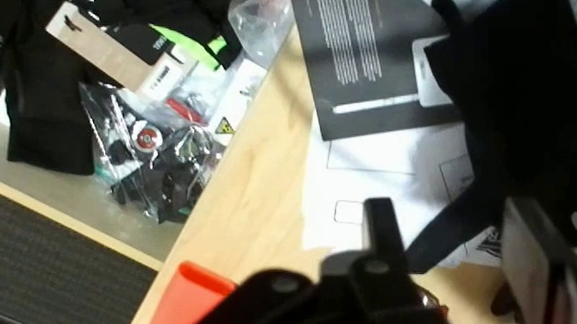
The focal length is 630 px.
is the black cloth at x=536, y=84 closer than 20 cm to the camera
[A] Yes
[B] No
B
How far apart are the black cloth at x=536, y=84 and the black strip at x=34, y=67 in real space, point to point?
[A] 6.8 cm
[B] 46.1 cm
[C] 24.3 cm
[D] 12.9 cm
B
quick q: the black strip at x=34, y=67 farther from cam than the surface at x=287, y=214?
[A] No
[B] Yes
B
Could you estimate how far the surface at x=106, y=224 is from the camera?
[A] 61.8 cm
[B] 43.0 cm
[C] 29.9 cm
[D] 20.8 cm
A
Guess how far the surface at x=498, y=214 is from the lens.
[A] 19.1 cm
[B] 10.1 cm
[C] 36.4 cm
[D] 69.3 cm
C
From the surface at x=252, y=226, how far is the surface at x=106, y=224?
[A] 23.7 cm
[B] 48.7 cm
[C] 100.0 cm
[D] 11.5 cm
A
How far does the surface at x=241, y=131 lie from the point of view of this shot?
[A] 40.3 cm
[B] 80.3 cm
A
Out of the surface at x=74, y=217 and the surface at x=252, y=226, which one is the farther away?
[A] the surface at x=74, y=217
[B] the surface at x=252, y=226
A
